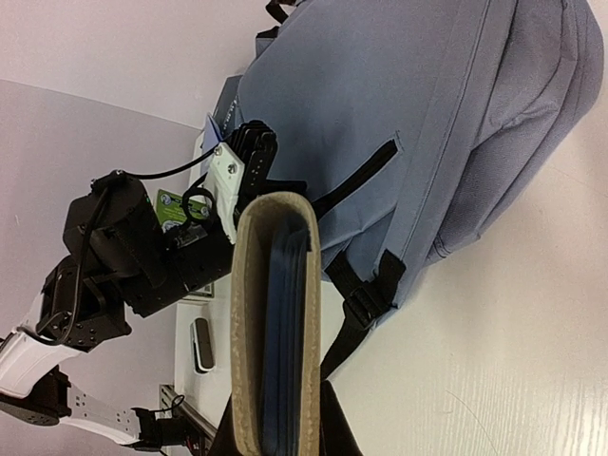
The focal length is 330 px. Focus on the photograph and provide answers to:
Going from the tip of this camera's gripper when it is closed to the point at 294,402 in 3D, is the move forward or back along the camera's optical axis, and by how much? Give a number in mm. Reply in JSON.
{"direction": "back", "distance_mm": 22}

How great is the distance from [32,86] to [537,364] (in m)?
1.13

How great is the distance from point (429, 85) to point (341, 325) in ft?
0.77

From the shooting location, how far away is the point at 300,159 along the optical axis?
0.37 m

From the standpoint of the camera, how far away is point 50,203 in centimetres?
66.2

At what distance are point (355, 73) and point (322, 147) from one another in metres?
0.09

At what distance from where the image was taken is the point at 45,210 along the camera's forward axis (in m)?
0.65

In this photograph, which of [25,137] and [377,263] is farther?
[25,137]

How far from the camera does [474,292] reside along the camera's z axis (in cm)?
21.3

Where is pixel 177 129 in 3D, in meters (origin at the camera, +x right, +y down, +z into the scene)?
(-0.357, -0.295, 0.902)

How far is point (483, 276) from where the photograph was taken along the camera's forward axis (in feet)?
0.69

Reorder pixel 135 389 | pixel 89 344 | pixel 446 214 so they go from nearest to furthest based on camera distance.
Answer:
pixel 446 214
pixel 89 344
pixel 135 389

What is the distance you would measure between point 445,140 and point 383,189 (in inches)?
2.93

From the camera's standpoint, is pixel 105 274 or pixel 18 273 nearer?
pixel 105 274

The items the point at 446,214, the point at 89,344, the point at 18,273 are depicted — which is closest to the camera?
the point at 446,214

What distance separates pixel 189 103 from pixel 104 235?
72.0 centimetres

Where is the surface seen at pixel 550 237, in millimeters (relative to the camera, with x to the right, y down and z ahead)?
(168, 5, 172)

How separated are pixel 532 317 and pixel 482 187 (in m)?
0.10

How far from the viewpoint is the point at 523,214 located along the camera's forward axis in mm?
190

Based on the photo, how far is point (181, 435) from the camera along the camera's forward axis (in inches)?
22.10

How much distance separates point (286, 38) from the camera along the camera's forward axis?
0.39m

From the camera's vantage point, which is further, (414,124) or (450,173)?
(414,124)

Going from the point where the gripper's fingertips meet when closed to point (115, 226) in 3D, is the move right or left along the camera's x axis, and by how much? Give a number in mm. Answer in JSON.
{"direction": "left", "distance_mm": 124}

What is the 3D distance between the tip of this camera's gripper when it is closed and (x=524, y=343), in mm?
172

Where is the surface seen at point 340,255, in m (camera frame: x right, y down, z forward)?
(0.041, 0.025, 0.306)

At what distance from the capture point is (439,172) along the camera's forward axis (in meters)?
0.20

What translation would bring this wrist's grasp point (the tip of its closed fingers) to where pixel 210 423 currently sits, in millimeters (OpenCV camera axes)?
(-169, 323, 446)
